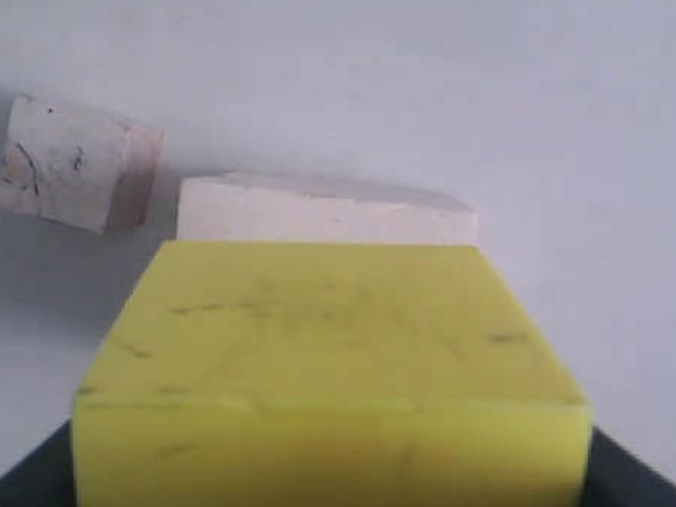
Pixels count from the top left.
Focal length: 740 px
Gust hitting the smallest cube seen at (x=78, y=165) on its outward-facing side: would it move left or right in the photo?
right

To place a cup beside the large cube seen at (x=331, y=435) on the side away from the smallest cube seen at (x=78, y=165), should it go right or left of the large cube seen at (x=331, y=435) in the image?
right

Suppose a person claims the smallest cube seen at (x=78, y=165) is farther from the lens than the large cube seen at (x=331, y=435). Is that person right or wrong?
right

